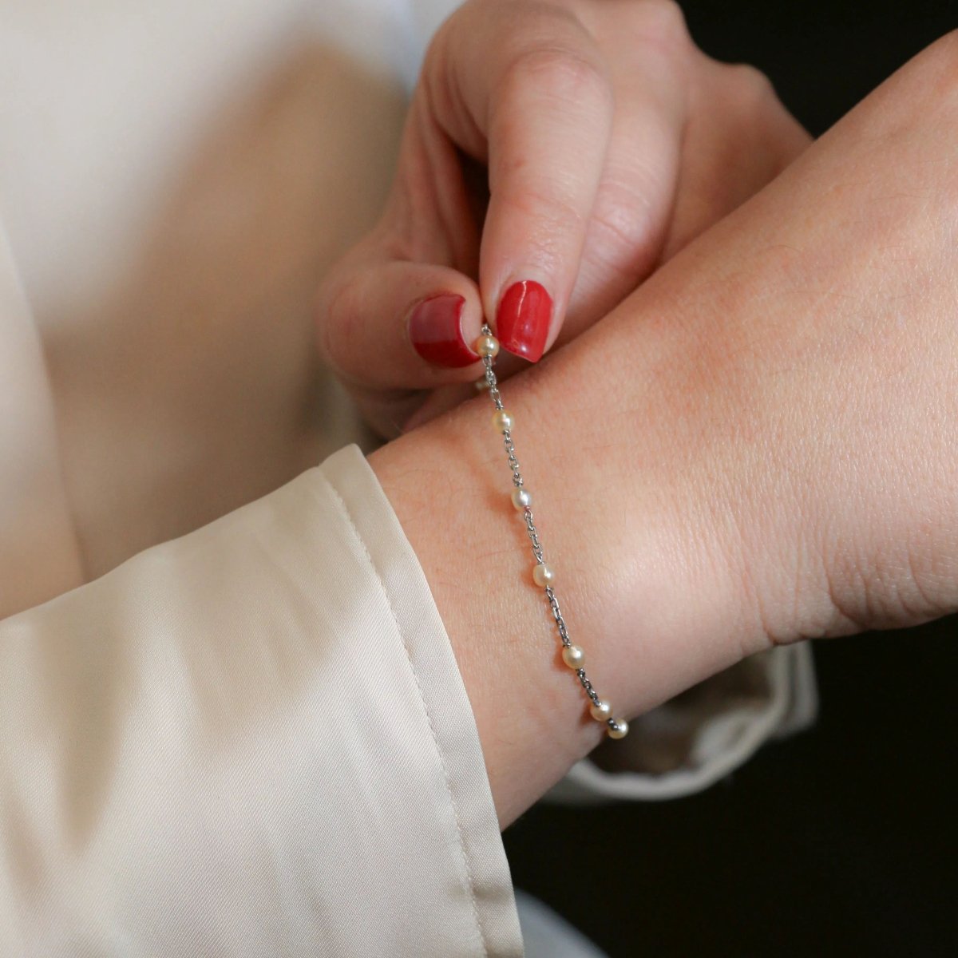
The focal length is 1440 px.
Query: Between point (112, 252) and the bracelet, which is nearer the lens?
a) the bracelet
b) point (112, 252)
Result: a)
Query: Please compare point (96, 663) and point (880, 809) and say which is nearer to the camera.
a) point (880, 809)
b) point (96, 663)
Result: b)
Query: Point (713, 427) — depth?
a) 7.9 inches
b) 4.4 inches
Result: a)
Query: How far apart are point (96, 663) and the bracelet at pixel (540, 564) in real space, point to point?
a) 2.3 inches
b) 9.9 inches
c) 3.7 inches
d) 6.1 inches
Result: a)
